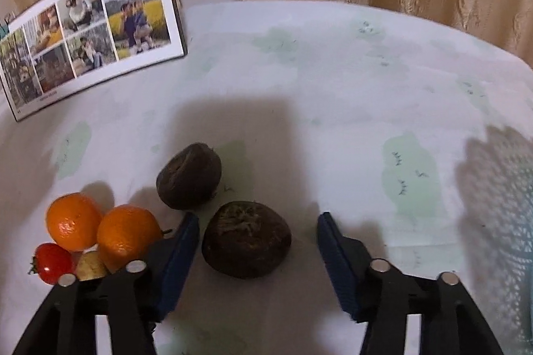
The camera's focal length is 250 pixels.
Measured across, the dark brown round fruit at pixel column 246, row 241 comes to 3.9 cm.
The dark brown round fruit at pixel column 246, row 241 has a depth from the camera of 10.4 cm.
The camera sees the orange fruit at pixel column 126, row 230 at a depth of 9.7 cm.
